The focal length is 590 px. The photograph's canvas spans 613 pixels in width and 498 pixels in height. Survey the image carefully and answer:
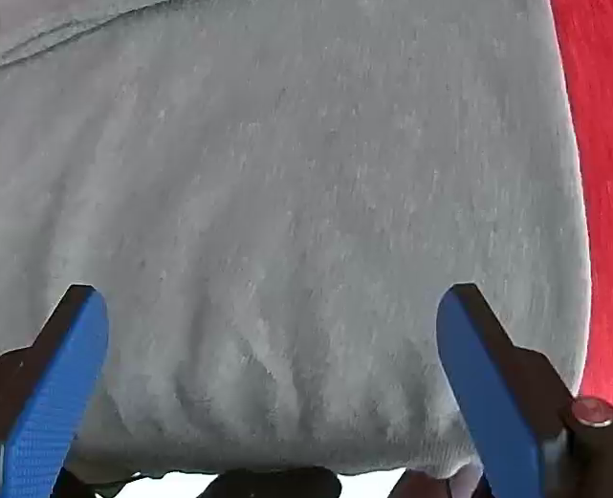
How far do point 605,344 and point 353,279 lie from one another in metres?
0.141

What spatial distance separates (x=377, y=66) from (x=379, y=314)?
12.7 cm

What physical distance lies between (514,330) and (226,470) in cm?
21.7

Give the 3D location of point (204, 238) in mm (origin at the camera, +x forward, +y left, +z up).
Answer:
(319, 56, 5)

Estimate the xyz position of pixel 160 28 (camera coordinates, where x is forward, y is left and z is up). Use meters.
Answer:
(0.323, 0.087, 0.129)

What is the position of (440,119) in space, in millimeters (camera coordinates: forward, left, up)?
(279, -66, 62)

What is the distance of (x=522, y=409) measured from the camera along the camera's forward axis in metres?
0.083

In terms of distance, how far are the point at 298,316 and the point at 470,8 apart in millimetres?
183

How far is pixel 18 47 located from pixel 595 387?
423mm

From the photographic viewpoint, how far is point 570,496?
0.070 m

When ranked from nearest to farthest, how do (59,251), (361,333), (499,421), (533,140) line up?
(499,421)
(533,140)
(361,333)
(59,251)

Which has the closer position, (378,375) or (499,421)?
(499,421)

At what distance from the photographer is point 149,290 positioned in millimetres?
334

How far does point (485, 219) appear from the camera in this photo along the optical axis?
279mm

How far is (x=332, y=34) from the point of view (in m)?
0.293

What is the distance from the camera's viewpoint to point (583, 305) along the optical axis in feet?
0.896

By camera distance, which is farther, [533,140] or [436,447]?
[436,447]

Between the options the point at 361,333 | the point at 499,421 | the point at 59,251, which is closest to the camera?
the point at 499,421

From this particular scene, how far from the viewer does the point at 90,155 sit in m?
0.336

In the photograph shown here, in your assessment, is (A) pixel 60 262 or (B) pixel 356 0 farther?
(A) pixel 60 262

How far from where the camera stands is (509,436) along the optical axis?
0.085 metres

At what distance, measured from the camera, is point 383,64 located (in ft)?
0.937

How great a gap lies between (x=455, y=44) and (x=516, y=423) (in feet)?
0.766
